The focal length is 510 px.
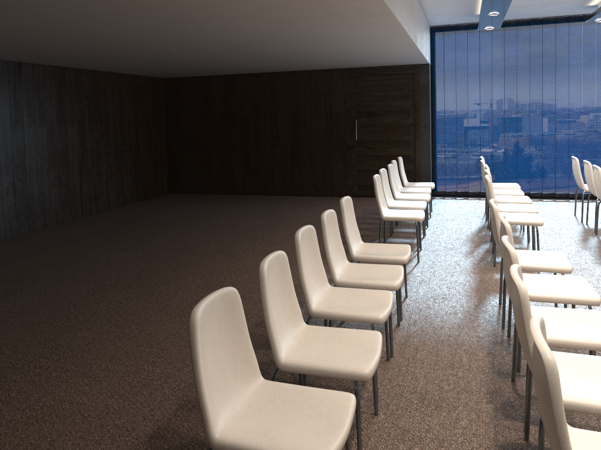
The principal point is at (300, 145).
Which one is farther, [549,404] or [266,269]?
[266,269]

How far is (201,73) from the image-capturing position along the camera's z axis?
1001 cm

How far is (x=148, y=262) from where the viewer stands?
571 cm

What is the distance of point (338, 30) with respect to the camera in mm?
5330

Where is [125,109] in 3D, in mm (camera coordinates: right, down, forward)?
(-3268, -672, 9626)

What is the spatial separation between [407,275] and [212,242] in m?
2.67

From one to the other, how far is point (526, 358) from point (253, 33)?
13.6 feet

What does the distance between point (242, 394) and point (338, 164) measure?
310 inches

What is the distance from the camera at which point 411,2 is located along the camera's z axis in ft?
19.9

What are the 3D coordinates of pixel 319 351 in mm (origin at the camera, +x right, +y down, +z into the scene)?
(91, 987, 2460)

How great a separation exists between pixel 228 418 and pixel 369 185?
8007mm

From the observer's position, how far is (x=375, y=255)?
4.05 meters

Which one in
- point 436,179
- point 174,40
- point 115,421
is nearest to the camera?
point 115,421

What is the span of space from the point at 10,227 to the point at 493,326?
6.42 metres

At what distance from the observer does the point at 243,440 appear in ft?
5.80

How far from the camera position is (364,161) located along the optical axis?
9.75m

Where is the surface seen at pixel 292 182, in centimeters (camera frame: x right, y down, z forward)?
(-16, 73, 1015)

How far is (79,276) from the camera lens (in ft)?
17.3

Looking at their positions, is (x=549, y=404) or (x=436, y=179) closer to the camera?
(x=549, y=404)

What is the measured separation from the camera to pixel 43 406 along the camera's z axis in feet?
9.43

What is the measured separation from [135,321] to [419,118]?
6.60 metres

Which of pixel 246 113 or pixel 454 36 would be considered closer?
pixel 454 36

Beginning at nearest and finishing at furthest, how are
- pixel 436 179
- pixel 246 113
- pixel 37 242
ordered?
pixel 37 242
pixel 436 179
pixel 246 113
